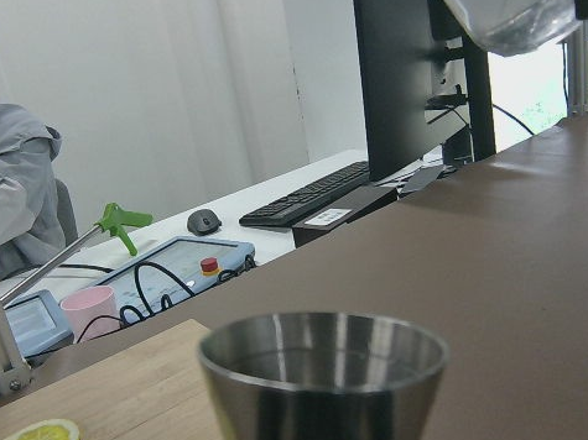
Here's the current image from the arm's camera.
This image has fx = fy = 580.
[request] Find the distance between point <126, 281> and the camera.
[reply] 39.0 in
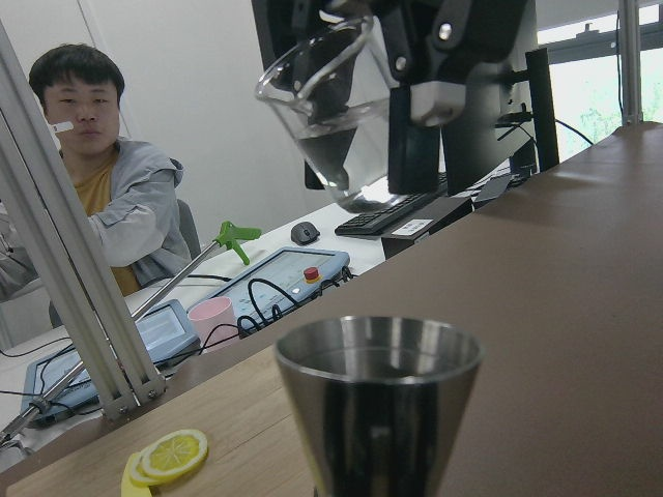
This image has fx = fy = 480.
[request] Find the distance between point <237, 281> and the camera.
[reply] 40.8 in
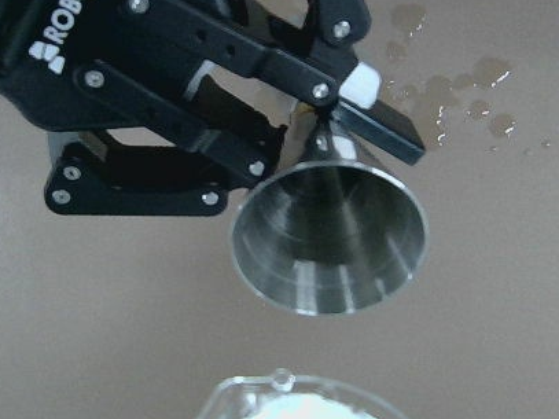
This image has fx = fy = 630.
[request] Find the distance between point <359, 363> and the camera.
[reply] 16.6 in
